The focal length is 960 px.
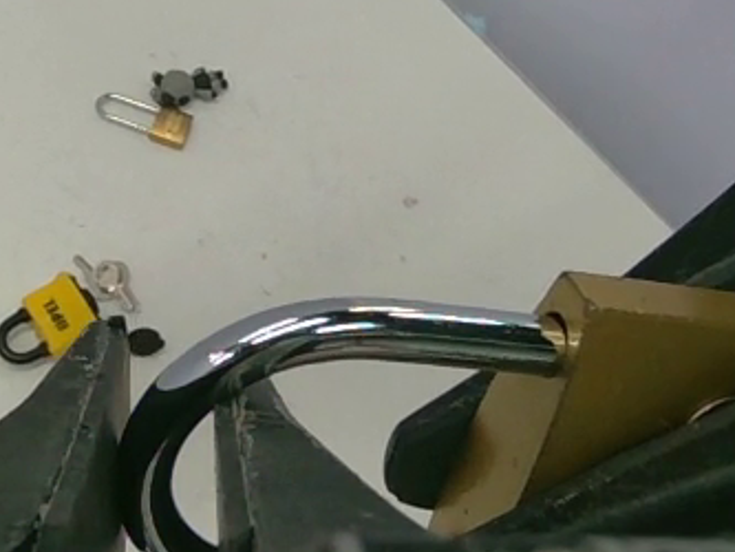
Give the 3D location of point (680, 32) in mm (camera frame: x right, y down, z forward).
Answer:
(244, -194, 799)

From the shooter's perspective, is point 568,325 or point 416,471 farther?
point 416,471

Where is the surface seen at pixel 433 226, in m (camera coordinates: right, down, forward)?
(0.046, -0.037, 0.725)

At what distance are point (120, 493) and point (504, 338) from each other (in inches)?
2.21

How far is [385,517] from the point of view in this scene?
79 millimetres

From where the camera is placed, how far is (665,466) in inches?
4.56

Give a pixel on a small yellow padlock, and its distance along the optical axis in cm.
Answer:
(54, 314), 59.0 cm

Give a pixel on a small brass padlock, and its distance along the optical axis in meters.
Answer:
(160, 118), 0.691 meters

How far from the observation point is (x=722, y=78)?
0.791 meters

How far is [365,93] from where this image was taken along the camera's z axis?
2.519 ft

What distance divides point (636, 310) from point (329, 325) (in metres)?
0.036

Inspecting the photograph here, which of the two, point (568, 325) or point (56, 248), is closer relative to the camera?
point (568, 325)

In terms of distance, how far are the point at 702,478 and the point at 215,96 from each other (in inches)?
25.58

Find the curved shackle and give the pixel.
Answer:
(325, 332)

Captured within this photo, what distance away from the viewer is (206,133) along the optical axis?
0.704 meters

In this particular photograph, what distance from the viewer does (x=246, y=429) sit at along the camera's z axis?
101mm

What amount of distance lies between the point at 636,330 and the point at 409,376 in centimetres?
54.3

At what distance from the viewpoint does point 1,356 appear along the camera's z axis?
1.890 feet

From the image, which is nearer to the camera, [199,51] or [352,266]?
[352,266]

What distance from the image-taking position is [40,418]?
101 millimetres
